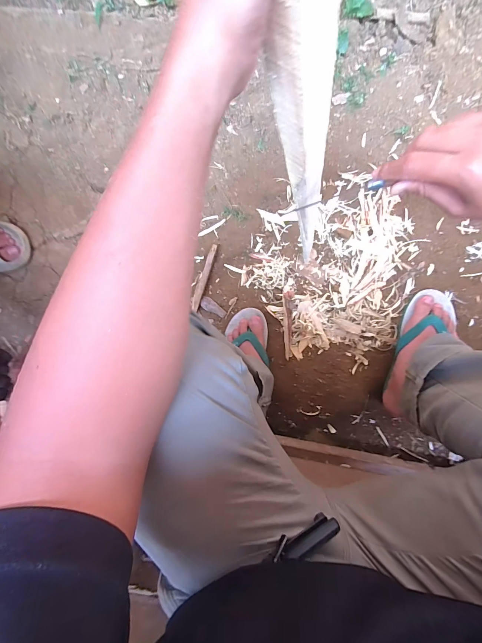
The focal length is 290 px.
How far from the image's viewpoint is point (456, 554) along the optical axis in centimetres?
27.3

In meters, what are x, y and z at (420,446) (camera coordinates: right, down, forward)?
(0.432, 0.301, 0.700)

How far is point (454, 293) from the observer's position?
0.588 meters

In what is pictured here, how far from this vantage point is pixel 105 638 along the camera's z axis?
0.143 m

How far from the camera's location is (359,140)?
63.2 cm

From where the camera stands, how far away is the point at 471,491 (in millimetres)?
281

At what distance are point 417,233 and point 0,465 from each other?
2.324 feet

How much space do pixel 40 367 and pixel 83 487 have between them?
6.8 cm

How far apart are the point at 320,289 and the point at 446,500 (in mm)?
424

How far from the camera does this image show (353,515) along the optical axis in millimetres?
380

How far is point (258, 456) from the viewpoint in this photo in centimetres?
30.6

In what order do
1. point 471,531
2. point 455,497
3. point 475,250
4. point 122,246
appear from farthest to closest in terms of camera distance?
point 475,250, point 455,497, point 471,531, point 122,246

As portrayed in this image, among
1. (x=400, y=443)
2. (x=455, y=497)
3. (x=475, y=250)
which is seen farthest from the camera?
(x=400, y=443)

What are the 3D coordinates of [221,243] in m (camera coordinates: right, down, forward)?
(-0.048, -0.186, 0.696)

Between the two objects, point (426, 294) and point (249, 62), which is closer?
point (249, 62)

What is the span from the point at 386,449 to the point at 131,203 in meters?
0.765

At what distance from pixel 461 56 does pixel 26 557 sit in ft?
3.301

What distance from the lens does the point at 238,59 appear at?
15.9 cm

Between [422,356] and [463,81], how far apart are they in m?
0.623

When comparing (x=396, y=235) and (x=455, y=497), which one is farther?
(x=396, y=235)

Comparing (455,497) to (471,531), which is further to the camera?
(455,497)

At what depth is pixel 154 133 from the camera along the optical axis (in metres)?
0.156

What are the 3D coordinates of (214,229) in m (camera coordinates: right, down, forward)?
(-0.064, -0.220, 0.692)
